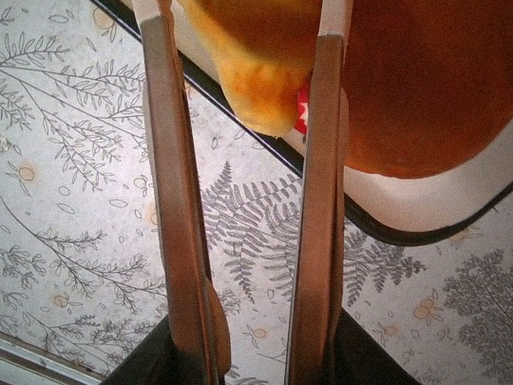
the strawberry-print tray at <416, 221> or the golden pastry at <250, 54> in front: The golden pastry.
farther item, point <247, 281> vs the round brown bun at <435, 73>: Point <247, 281>.
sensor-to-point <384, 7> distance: 13.7 cm.
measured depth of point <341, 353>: 6.7 cm.
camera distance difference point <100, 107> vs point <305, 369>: 12.4 cm.
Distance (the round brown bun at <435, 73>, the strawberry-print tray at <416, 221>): 9.3 cm.
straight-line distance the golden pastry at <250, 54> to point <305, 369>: 11.0 cm.
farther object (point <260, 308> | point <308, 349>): Point <260, 308>.
